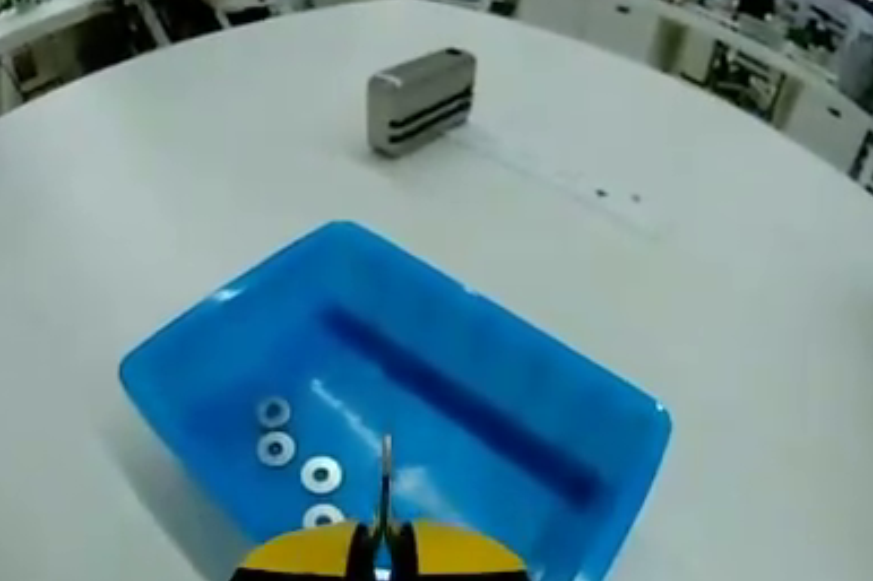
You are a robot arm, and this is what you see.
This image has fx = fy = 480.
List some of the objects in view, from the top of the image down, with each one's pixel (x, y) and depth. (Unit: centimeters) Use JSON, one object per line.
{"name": "silver metal box", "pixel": [412, 102], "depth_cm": 34.1}
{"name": "white washer", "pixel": [274, 412], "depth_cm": 20.0}
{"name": "white washer", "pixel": [274, 448], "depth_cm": 18.8}
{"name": "white washer", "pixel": [320, 475], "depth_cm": 18.1}
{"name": "white washer", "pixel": [320, 514], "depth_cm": 16.6}

